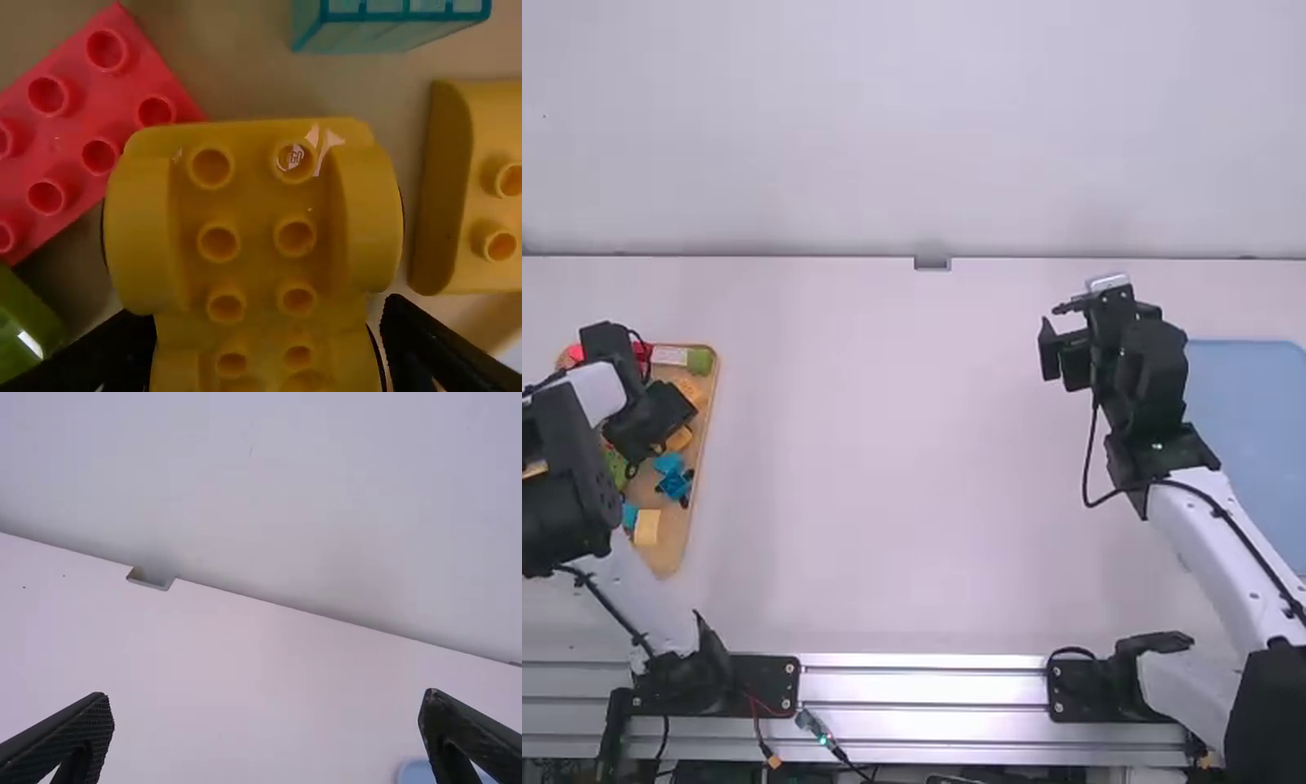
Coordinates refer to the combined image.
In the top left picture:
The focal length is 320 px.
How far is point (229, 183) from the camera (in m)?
0.06
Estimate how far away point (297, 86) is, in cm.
8.6
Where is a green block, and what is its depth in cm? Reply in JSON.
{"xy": [24, 327], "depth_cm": 7.4}
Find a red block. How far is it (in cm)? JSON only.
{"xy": [85, 126], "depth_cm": 7.3}
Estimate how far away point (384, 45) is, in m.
0.08
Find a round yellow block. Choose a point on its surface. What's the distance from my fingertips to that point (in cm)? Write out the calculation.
Where the fingertips would meet: pixel (269, 315), depth: about 9.5 cm
Round yellow block: pixel (481, 147), depth: about 7.5 cm
Forward = object depth - fingertip depth = 7.5 - 9.5 = -2.0 cm
Right of the fingertips: about 5.0 cm
Down from the fingertips: about -4.7 cm
Total distance = sqrt(forward^2 + right^2 + down^2) = sqrt((-2.0)^2 + 5.0^2 + (-4.7)^2) = 7.1 cm
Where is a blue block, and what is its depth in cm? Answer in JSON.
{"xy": [392, 24], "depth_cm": 6.1}
